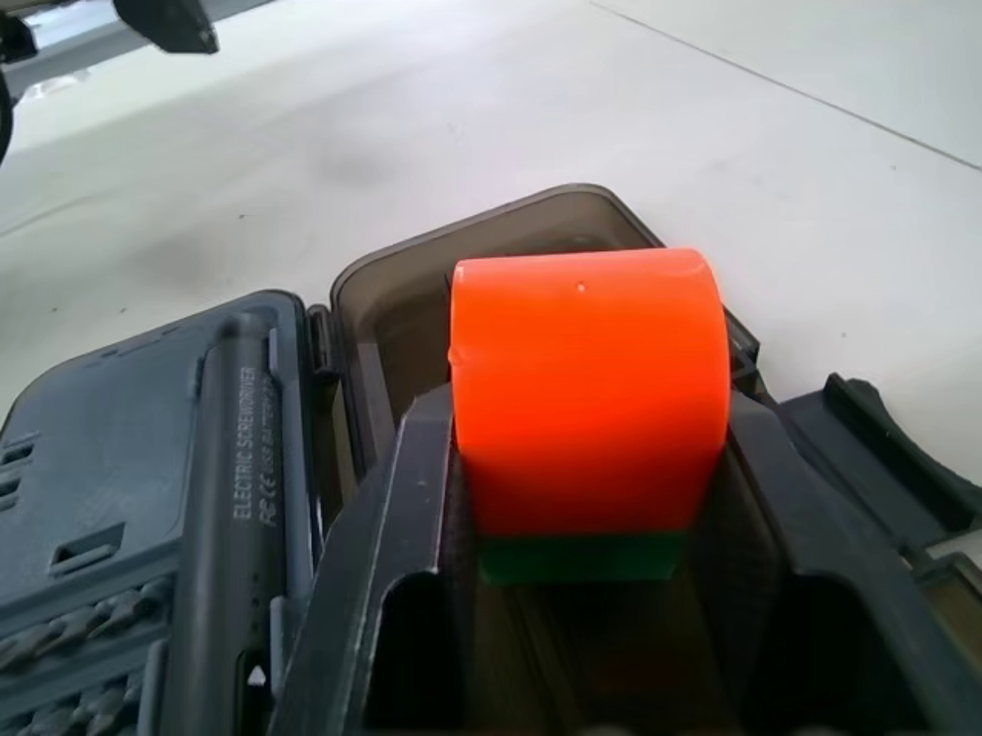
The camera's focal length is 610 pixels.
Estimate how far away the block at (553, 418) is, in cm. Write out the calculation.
Real size ≈ 3.1 cm
Edge pixels: (454, 424), (729, 410)
Size in the image = √((729 - 454)² + (424 - 410)²) = 275 px
Depth = focal length × real size / size in the image = 610 × 3.1 / 275 = 6.9 cm
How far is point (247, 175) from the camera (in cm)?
28.0
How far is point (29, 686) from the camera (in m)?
0.10
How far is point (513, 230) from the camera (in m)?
0.17
